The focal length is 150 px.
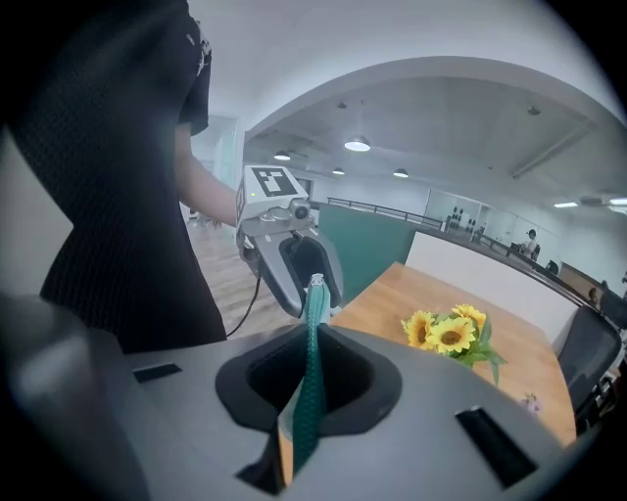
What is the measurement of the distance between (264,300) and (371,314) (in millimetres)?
1286

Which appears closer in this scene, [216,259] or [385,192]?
[216,259]

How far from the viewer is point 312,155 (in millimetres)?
4595

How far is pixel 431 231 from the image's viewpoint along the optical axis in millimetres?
662

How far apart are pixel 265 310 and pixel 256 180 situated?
1.392 m

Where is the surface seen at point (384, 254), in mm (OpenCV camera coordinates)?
(444, 26, 891)

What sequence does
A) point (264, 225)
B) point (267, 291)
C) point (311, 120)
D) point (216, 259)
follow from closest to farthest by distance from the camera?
point (264, 225), point (267, 291), point (216, 259), point (311, 120)

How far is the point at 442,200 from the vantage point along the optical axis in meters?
3.560

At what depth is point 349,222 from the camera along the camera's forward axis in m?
1.016

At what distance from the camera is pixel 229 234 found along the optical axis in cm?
308.3

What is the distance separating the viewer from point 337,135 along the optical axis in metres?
3.402

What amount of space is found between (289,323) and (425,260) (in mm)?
1143

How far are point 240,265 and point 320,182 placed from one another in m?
4.532

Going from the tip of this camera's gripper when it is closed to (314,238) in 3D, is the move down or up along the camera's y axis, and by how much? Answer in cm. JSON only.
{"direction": "up", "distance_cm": 7.0}

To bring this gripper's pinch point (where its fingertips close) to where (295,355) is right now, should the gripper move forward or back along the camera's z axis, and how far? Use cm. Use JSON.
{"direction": "back", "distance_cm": 2.6}

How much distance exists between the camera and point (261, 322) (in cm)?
118.5

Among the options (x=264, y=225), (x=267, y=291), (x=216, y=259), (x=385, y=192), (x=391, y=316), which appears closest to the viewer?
(x=264, y=225)

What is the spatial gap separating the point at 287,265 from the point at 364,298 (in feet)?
1.375

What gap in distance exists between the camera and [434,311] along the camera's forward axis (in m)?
0.431

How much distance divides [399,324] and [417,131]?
13.214 ft

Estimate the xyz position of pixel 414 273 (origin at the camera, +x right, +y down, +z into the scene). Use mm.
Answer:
(533, 121, 698)

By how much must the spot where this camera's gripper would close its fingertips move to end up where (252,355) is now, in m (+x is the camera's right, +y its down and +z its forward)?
(-0.022, -0.004, -0.049)

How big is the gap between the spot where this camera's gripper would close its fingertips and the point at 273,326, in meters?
1.271

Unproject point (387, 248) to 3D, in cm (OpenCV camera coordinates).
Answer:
(45.2, -1.7, 86.8)

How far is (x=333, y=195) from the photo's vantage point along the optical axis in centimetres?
553.0

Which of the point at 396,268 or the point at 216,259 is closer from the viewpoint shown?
the point at 396,268

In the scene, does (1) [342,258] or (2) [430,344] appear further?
(1) [342,258]
